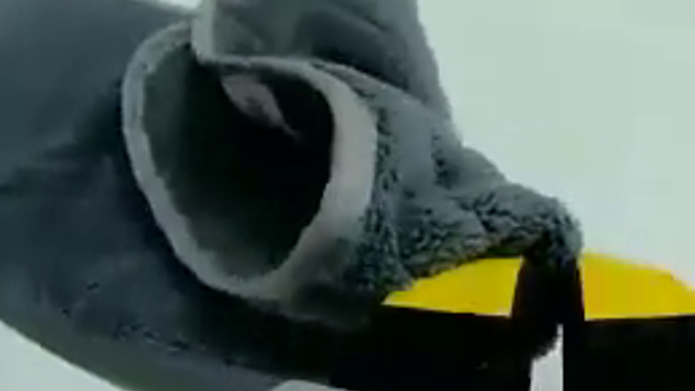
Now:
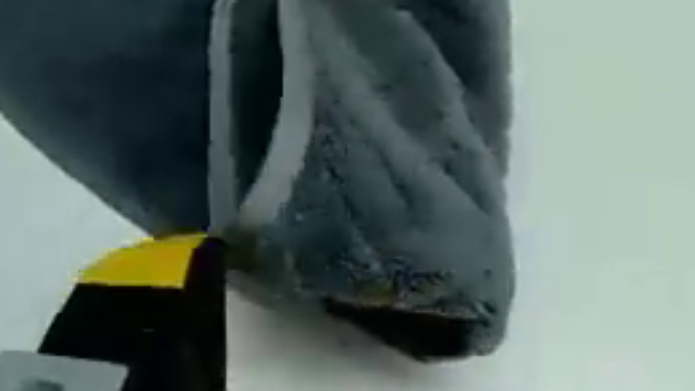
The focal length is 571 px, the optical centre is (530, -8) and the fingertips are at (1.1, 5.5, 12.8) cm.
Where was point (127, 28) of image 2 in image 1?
[41, 146]
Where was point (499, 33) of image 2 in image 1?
[428, 81]
